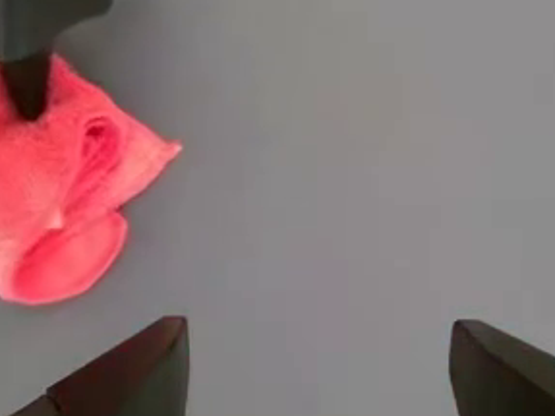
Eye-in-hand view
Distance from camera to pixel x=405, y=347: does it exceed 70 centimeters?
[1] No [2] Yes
[1] No
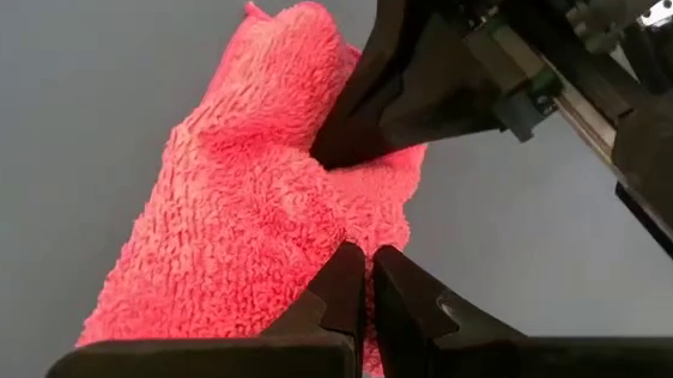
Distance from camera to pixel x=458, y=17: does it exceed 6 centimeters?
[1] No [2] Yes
[2] Yes
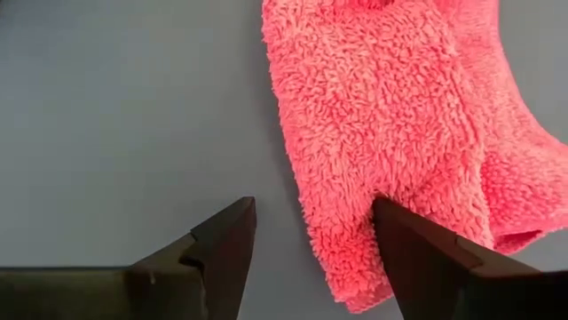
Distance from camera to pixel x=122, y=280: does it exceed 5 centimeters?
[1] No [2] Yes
[1] No
